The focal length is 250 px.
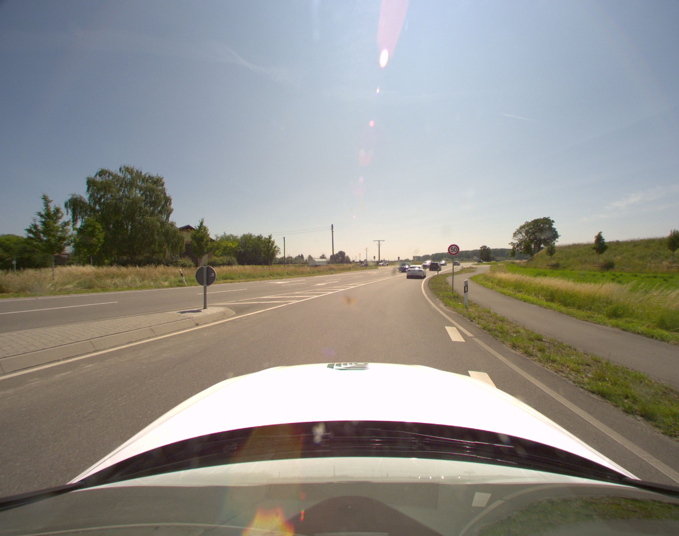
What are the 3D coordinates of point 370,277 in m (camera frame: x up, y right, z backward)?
(-1.21, 2.85, -28.15)

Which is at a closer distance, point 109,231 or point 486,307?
point 486,307

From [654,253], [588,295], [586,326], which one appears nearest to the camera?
[586,326]

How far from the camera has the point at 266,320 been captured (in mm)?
6882

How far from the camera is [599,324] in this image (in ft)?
25.1

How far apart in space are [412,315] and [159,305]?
28.2 ft

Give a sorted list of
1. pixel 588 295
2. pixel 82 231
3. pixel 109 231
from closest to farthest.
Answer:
pixel 588 295 → pixel 82 231 → pixel 109 231

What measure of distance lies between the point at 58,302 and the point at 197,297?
4546mm

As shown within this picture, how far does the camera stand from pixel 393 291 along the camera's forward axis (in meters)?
14.6

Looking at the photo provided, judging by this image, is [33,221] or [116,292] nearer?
[116,292]

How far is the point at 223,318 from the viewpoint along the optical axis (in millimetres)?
7077

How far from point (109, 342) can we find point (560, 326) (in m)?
10.7

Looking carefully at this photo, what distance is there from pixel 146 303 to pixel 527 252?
79.2 m

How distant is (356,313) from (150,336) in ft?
17.1

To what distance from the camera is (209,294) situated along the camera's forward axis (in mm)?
12236

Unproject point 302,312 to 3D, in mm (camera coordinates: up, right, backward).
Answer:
(-1442, -1341, -8077)

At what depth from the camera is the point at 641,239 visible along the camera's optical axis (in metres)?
45.0

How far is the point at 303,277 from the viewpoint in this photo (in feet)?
90.3

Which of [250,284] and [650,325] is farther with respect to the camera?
[250,284]

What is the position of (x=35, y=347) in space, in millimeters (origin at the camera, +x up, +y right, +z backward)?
(-1268, -4914, -4045)

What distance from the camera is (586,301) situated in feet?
34.4

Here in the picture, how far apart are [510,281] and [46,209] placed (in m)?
32.1

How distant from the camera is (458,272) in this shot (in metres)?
43.0
